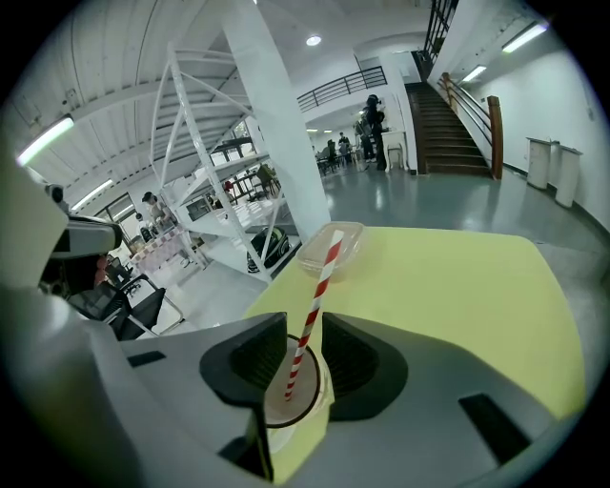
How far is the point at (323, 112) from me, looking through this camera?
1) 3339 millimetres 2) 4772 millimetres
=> 2)
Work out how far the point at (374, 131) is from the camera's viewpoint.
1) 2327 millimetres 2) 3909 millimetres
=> 1)
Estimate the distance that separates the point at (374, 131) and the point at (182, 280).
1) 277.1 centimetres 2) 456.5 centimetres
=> 2)
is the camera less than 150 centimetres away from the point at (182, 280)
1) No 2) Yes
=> 1)
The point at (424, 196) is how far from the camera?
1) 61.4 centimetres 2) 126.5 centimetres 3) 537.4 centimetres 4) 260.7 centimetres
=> 2)
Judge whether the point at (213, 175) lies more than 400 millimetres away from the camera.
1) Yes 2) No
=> 1)
